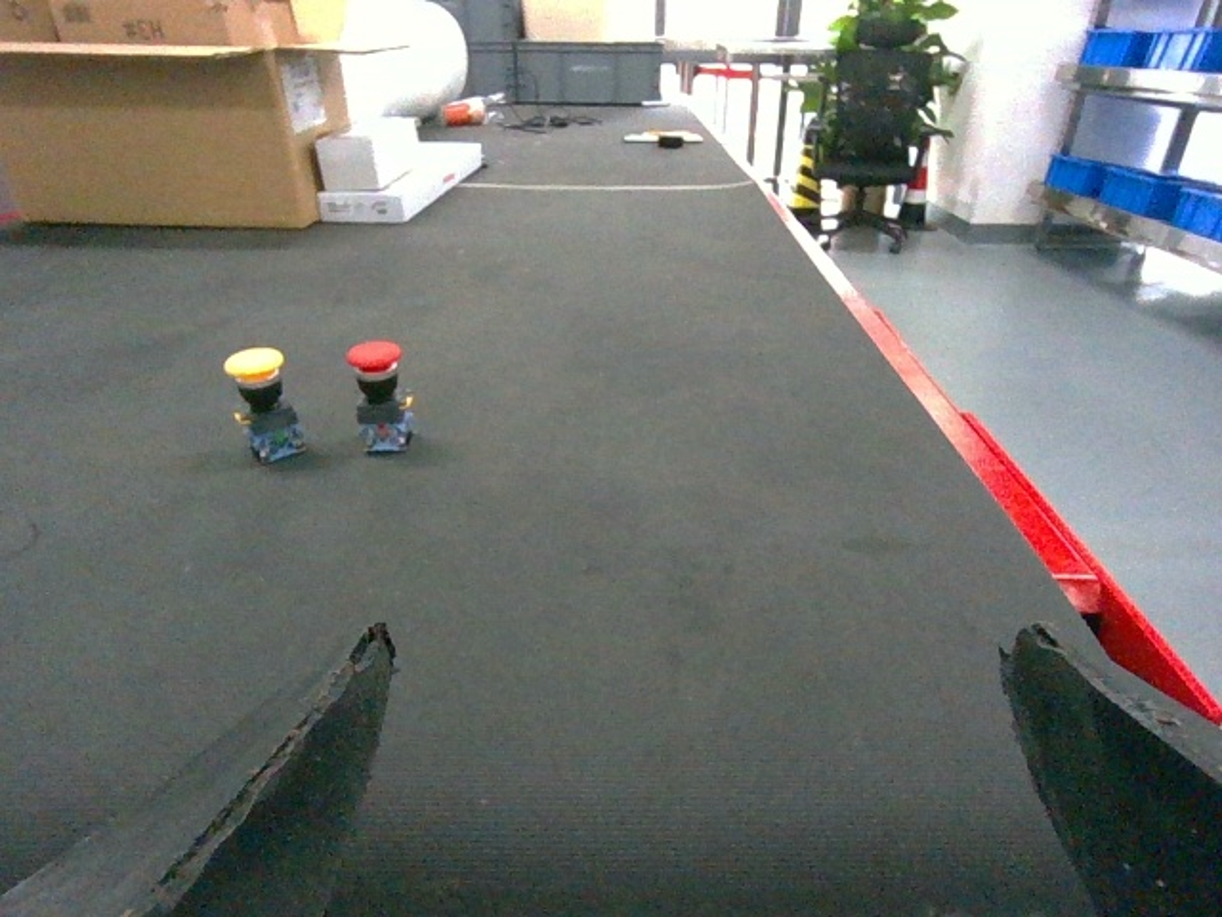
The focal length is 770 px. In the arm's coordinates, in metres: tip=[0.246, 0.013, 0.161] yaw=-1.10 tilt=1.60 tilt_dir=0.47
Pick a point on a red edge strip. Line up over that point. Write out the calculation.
Red edge strip: pixel (1127, 635)
Going straight down, the gripper lands: below the picture
Offset right in the picture ≈ 0.273 m
Offset up in the picture ≈ 0.266 m
Picture right, in the arm's axes = (cos(yaw), sin(yaw)) = (cos(-1.10), sin(-1.10)) = (0.454, -0.891)
Picture up, in the arm's axes = (-sin(yaw), cos(yaw)) = (0.891, 0.454)
Move = offset right · picture right + offset up · picture up = 0.273 · (0.454, -0.891) + 0.266 · (0.891, 0.454) = (0.361, -0.122) m
Target = tip + move = (0.246, 0.013) + (0.361, -0.122) = (0.607, -0.109) m
Length of the move = √(0.361² + (-0.122)²) = 0.381 m
Lined up to begin with (within 0.02 m)? 0.381 ≥ 0.02, so no
